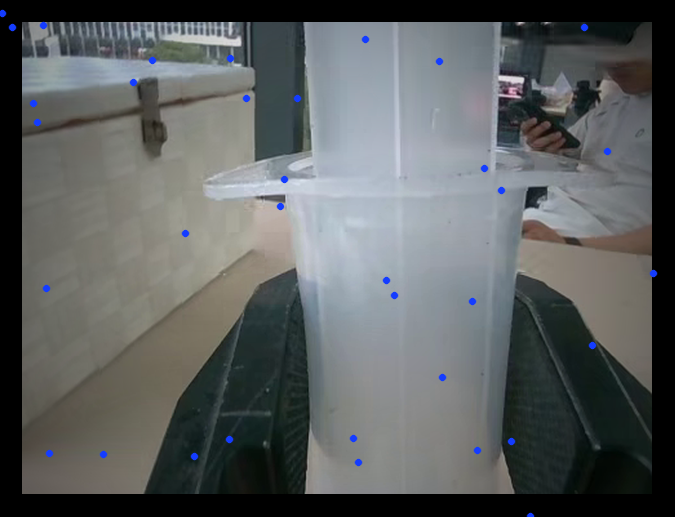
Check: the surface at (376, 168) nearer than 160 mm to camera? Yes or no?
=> Yes.
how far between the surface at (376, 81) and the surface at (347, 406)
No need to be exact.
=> Around 50 mm.
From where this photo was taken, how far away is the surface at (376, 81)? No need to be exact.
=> Around 67 mm.
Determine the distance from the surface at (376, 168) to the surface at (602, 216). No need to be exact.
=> Around 985 mm.
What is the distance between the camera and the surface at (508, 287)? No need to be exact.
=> Around 75 mm.
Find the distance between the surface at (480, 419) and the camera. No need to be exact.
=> Around 80 mm.
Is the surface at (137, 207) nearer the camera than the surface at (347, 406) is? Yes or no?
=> No.
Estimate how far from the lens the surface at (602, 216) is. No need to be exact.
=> Around 926 mm.
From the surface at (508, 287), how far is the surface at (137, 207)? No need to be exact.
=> Around 310 mm.
